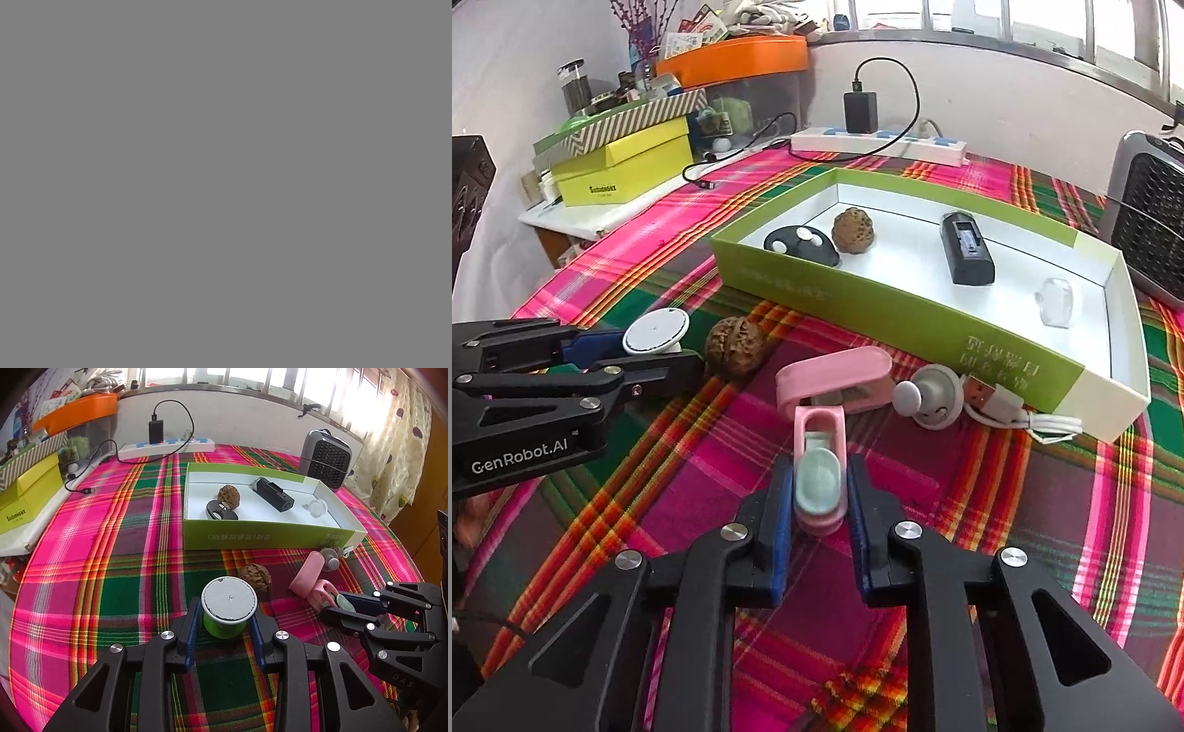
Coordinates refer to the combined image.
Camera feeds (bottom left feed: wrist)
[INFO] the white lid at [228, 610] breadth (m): 0.034
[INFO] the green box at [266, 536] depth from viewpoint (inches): 6.2
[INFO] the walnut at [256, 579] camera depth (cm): 12.3
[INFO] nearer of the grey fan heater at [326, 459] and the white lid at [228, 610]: white lid
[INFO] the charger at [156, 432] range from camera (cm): 32.2
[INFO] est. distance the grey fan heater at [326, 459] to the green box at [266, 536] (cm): 27.2
